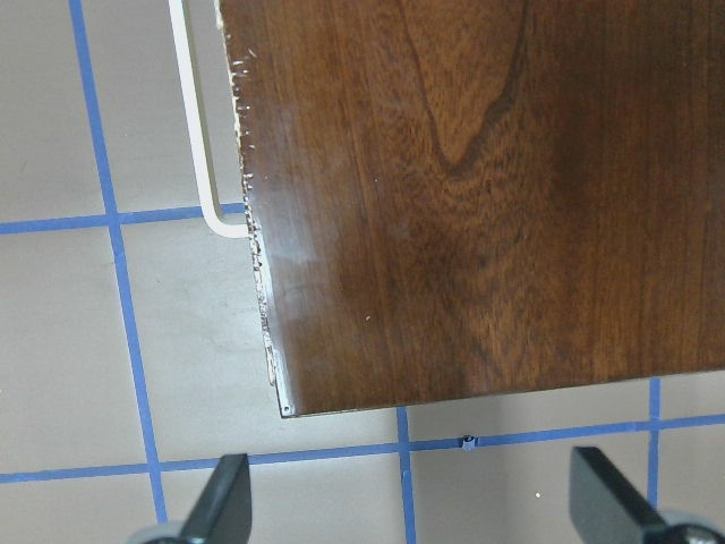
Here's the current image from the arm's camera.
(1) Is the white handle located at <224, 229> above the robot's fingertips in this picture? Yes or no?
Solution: Yes
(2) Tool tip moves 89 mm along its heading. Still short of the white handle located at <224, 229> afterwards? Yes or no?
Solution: Yes
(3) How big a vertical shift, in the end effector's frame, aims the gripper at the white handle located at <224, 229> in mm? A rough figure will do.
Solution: Up 66 mm
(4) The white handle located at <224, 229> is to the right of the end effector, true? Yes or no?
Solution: No
